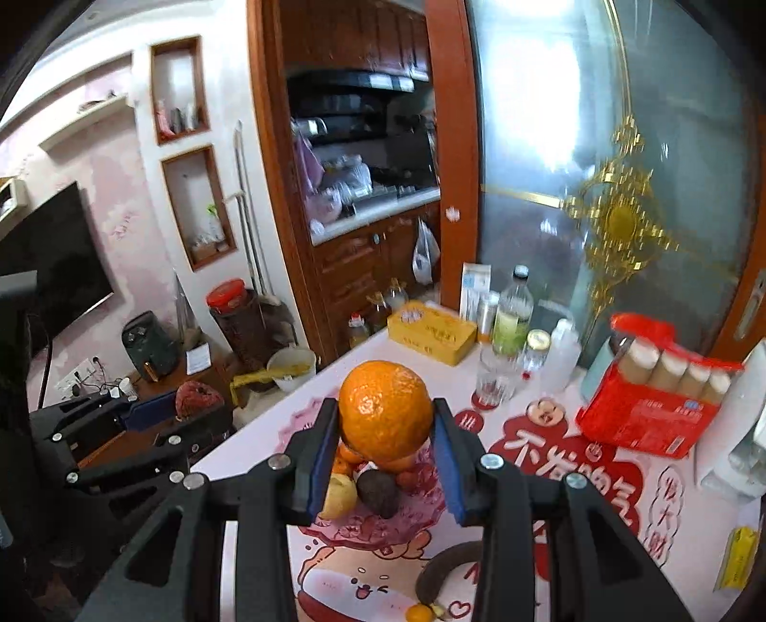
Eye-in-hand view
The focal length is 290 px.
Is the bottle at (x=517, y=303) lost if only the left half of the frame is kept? yes
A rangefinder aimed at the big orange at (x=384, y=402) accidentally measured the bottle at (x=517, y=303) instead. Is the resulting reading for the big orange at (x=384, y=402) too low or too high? too high
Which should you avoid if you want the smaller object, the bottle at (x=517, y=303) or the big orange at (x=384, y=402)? the bottle
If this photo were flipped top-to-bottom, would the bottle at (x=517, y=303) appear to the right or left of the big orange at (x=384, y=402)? right
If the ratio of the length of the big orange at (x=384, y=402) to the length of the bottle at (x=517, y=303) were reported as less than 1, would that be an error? no
